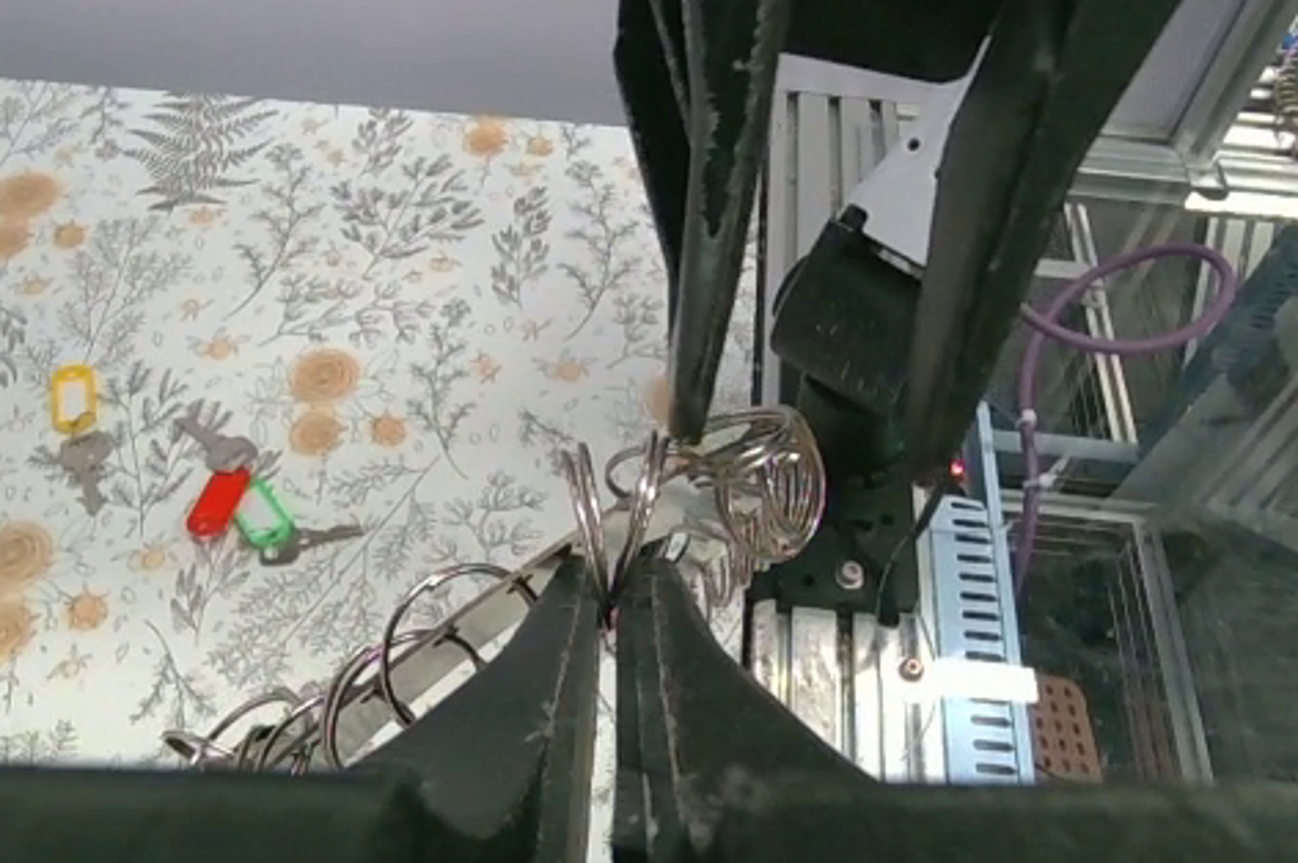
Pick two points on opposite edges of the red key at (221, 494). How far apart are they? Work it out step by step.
Physical size ≈ 3.9 cm
Endpoints: (201, 536), (234, 470)
Apparent size = √((234 − 201)² + (536 − 470)²) = 74 px
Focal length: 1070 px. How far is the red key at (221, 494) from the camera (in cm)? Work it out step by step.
Distance from the camera = focal length × physical size ÷ apparent size = 1070 × 3.9 ÷ 74 = 56.4 cm
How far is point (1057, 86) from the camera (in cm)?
12.6
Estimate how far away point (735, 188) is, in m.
0.133
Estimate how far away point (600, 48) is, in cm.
74.8
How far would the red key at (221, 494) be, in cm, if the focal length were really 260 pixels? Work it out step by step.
Distance from the camera = focal length × physical size ÷ apparent size = 260 × 3.9 ÷ 74 = 13.7 cm
